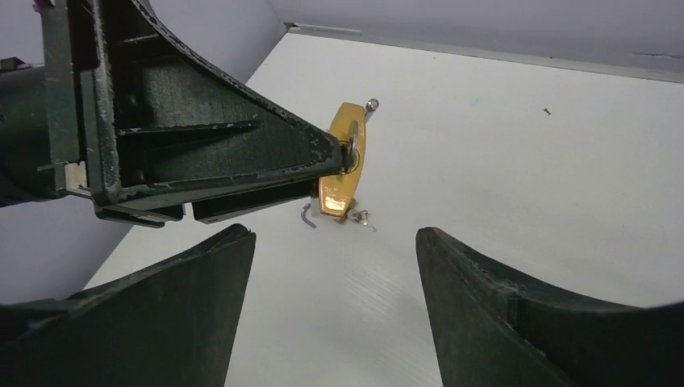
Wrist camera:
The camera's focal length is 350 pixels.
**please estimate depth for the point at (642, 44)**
About 0.393 metres.

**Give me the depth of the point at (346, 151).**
About 0.136 metres.

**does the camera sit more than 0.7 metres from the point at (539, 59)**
Nope.

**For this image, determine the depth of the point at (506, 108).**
About 0.441 metres.

